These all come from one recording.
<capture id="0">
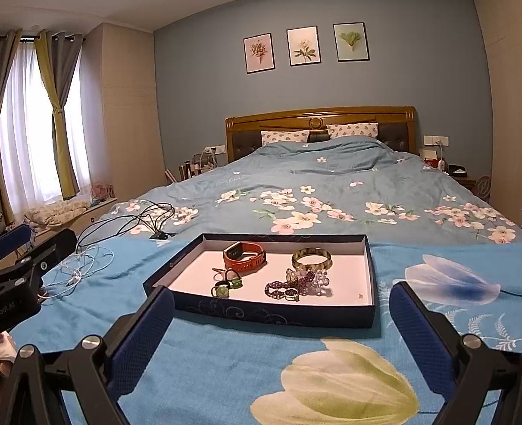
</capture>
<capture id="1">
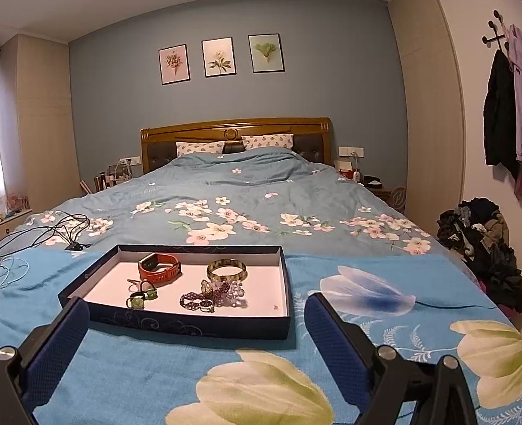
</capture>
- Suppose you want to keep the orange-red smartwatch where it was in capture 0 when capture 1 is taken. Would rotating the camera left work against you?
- No.
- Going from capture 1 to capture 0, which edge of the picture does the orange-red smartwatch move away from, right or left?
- Left.
